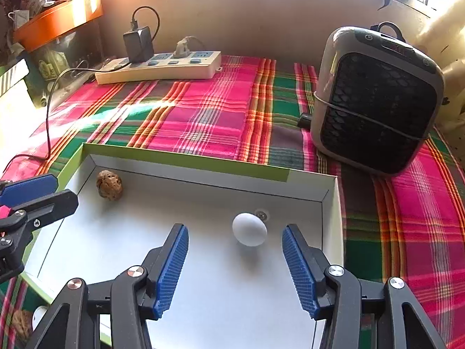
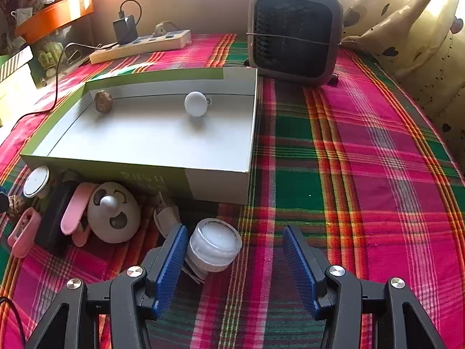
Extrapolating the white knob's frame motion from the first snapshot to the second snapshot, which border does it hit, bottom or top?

top

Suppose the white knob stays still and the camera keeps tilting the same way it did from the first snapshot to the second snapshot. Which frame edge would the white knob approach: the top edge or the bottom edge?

the top edge

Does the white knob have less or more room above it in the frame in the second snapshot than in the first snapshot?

less

